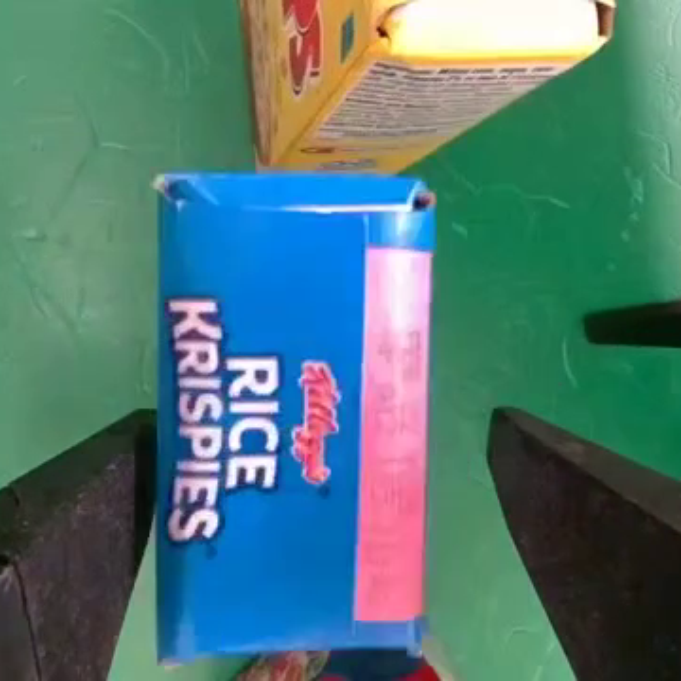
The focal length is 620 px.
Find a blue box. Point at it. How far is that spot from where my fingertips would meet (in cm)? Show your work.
Where the fingertips would meet: at (342, 441), depth ≈ 10.9 cm
Blue box: at (290, 409), depth ≈ 8.9 cm
Ahead = object depth - fingertip depth = 8.9 - 10.9 = -2.0 cm
Right of the fingertips ≈ -0.9 cm
Down from the fingertips ≈ -0.8 cm
Total distance = sqrt(ahead^2 + right^2 + down^2) = sqrt((-2.0)^2 + (-0.9)^2 + (-0.8)^2) = 2.3 cm
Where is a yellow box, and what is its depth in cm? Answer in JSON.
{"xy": [409, 69], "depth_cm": 9.6}
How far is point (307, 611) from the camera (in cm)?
9.3
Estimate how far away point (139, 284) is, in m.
0.208
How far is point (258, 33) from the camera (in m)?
0.183
